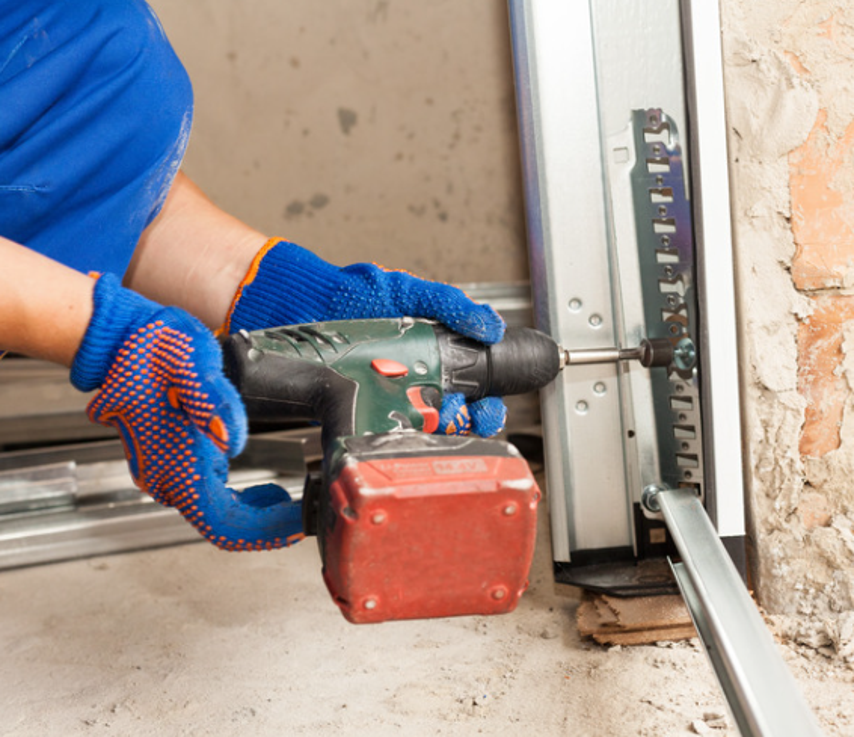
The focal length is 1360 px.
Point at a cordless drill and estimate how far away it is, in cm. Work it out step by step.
Location: (396, 462)
Endpoints: (323, 323), (504, 610)
Apparent size = sqrt((504 - 323)^2 + (610 - 323)^2) = 339 px
True size ≈ 18.9 cm
Depth = focal length * true size / apparent size = 1360 * 18.9 / 339 = 75.8 cm
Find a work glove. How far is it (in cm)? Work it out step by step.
Location: (358, 299)
Endpoints: (252, 266), (506, 408)
Apparent size = sqrt((506 - 252)^2 + (408 - 266)^2) = 291 px
True size ≈ 20.3 cm
Depth = focal length * true size / apparent size = 1360 * 20.3 / 291 = 94.9 cm
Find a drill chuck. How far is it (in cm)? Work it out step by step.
Location: (497, 363)
Endpoints: (442, 366), (559, 361)
Apparent size = sqrt((559 - 442)^2 + (366 - 361)^2) = 117 px
True size ≈ 7.9 cm
Depth = focal length * true size / apparent size = 1360 * 7.9 / 117 = 91.8 cm
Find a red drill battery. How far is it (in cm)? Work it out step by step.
Location: (427, 527)
Endpoints: (320, 544), (536, 511)
Apparent size = sqrt((536 - 320)^2 + (544 - 511)^2) = 219 px
True size ≈ 12.0 cm
Depth = focal length * true size / apparent size = 1360 * 12.0 / 219 = 74.5 cm
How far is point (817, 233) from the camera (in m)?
0.941
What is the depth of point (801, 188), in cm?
94.0
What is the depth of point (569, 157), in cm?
97.2
